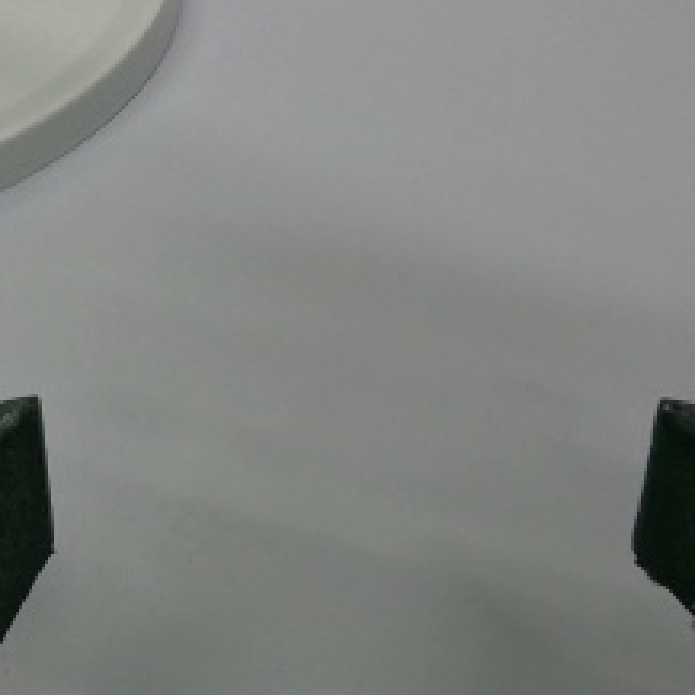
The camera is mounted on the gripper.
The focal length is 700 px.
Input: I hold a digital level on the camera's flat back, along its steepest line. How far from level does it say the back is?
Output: approx. 37 deg
